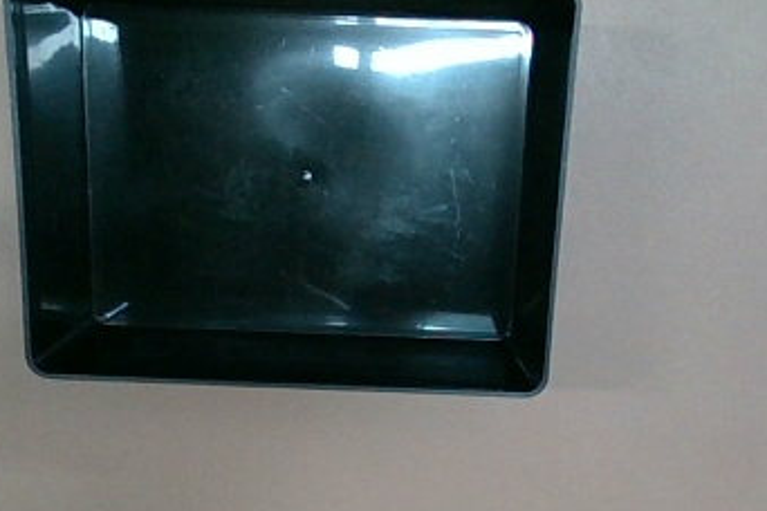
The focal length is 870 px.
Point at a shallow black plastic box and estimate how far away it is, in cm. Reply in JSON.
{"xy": [292, 175], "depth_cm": 60.7}
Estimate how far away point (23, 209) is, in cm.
53.7
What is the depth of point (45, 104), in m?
0.56
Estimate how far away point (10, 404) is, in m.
0.65
